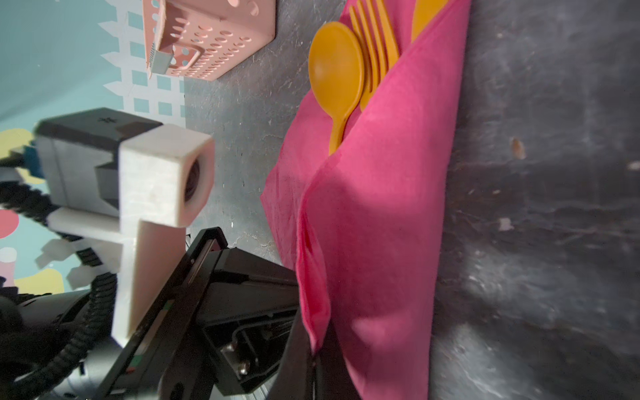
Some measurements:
**How far away from the viewer does the spoon located at 334,66 sit? Give it in centimeters. Roughly is fine.**
12

**From the camera's point of view, is the salmon perforated basket located at 207,45 more than 10 cm away? (Y/N)**
Y

**please estimate depth for the surface at 201,108
Give it in centimeters. Roughly is fine.**
42

